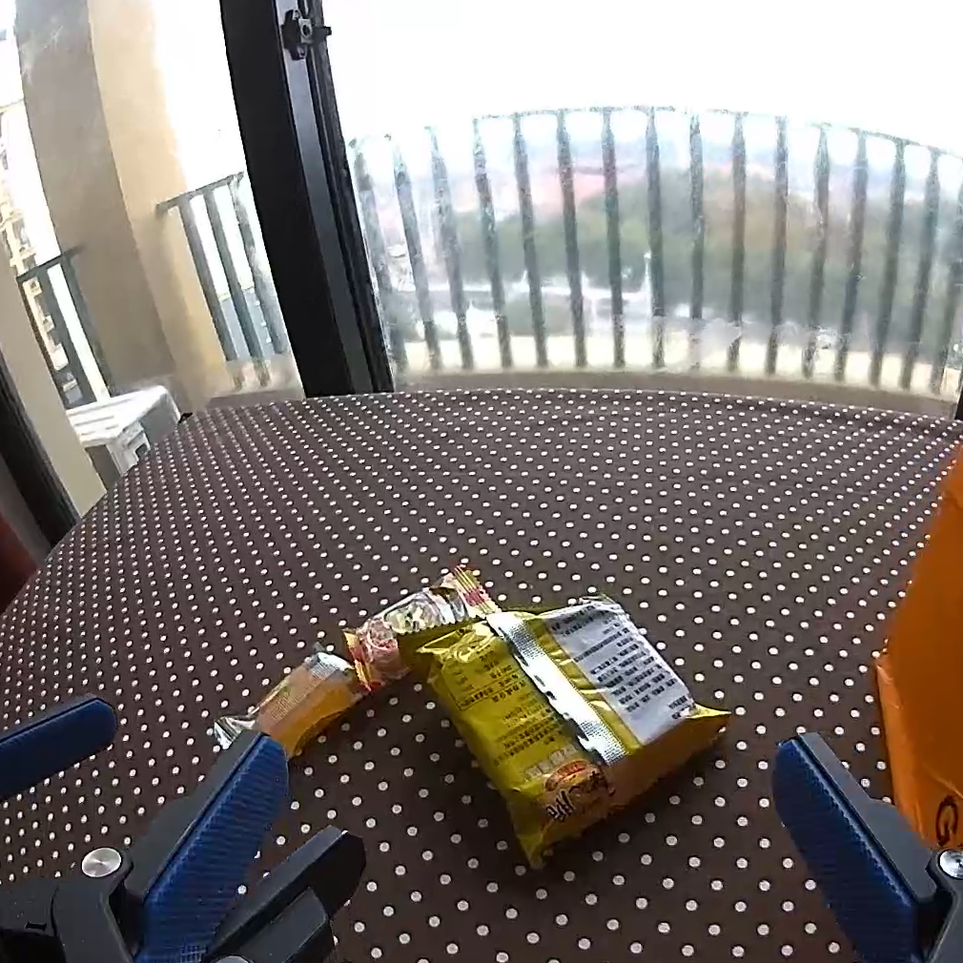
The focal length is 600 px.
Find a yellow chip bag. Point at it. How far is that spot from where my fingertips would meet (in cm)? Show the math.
Where the fingertips would meet: pixel (544, 730), depth ≈ 12.9 cm
Yellow chip bag: pixel (565, 706), depth ≈ 18.7 cm
Forward = object depth − fingertip depth = 18.7 − 12.9 = 5.8 cm
Right of the fingertips ≈ 0.7 cm
Down from the fingertips ≈ 0.8 cm
Total distance = √(forward² + right² + down²) = √(5.8² + 0.7² + 0.8²) = 5.9 cm
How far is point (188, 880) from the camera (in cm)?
6.8
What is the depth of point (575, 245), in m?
0.534
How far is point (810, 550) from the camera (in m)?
0.271
